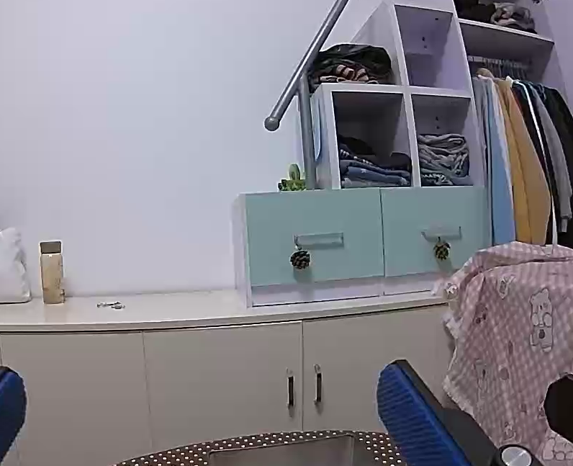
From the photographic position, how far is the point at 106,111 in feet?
4.513

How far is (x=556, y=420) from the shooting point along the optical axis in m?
0.111

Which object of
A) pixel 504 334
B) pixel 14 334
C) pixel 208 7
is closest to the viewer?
pixel 14 334

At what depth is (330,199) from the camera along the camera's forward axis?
115.0cm

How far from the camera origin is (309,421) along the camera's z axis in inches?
40.92

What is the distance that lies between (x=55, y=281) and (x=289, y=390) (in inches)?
30.70

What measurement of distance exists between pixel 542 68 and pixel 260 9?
109.4cm

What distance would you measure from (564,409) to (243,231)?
1022mm

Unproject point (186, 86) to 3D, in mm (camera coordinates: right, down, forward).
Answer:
(-326, -499, 1429)

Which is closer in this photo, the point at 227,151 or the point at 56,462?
the point at 56,462

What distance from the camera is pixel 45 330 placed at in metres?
0.921

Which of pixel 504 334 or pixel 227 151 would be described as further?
pixel 227 151

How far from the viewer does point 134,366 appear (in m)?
0.961

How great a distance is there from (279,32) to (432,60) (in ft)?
1.802

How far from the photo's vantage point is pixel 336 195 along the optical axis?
1154 mm

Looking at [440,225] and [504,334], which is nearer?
[504,334]

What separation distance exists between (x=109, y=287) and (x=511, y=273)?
1193 mm

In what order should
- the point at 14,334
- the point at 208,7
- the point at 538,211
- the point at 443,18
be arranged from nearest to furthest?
1. the point at 14,334
2. the point at 538,211
3. the point at 443,18
4. the point at 208,7

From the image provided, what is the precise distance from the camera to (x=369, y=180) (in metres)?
1.195

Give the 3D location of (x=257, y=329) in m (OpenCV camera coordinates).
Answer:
(-0.064, 0.222, 1.019)

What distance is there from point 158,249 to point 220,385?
574 mm

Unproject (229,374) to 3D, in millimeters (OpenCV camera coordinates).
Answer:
(-127, 331, 1003)

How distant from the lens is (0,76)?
1306mm
